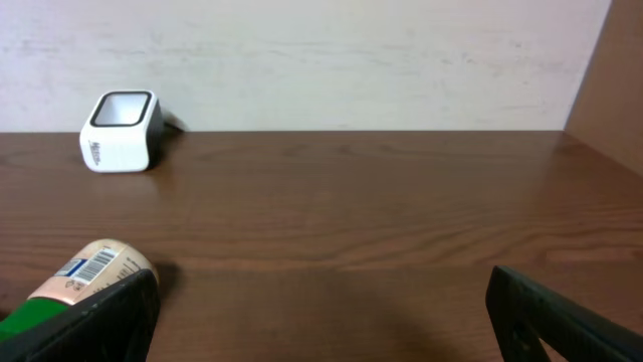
How far forward of the tool tip is the barcode at <101, 259>, along the tool axis?
11.5 cm
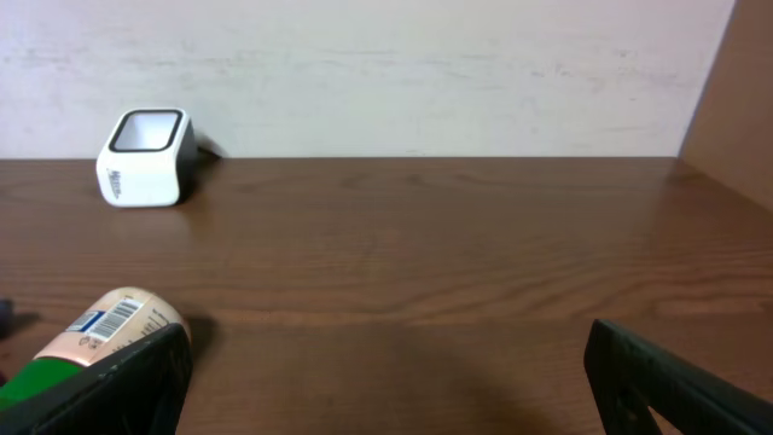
How far forward of the tool tip is the barcode at <122, 312>, along the tool axis?
11.5 cm
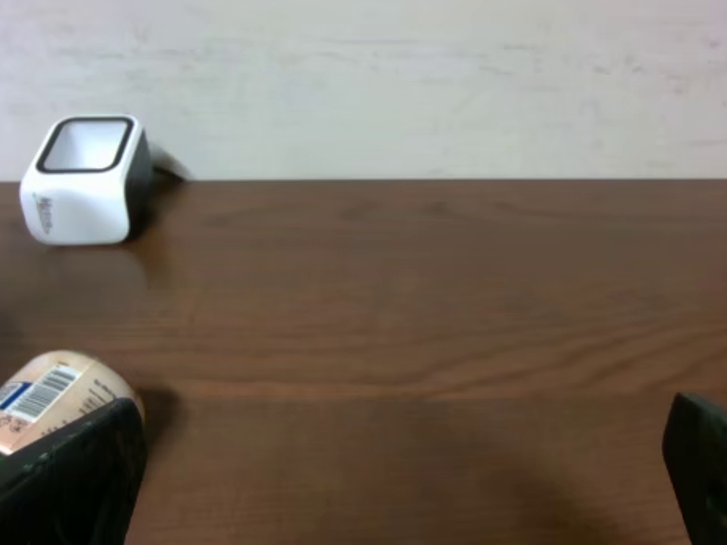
How far forward of the tool tip is the barcode at <29, 407>, along the tool axis?
10.1 cm
